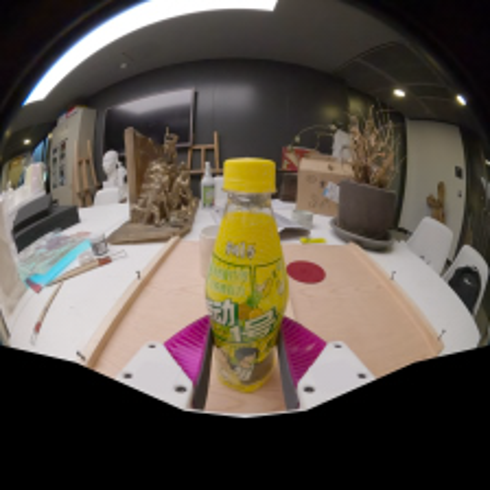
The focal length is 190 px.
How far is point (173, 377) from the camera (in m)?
0.071
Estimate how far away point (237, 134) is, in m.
2.261
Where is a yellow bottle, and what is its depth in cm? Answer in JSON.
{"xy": [248, 278], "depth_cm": 10.7}
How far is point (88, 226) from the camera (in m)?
0.687
